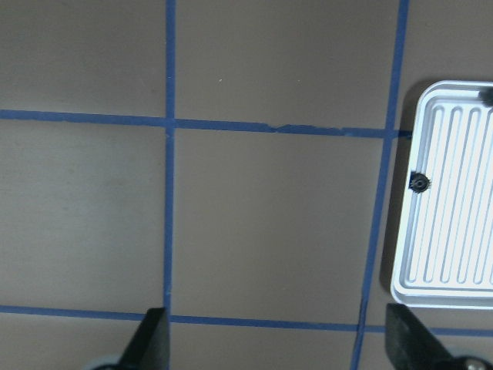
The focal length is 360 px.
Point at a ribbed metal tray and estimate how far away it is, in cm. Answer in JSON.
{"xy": [444, 252], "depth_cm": 42.4}
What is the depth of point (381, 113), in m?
0.389
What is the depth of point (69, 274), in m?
0.438
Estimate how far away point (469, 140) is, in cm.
39.2
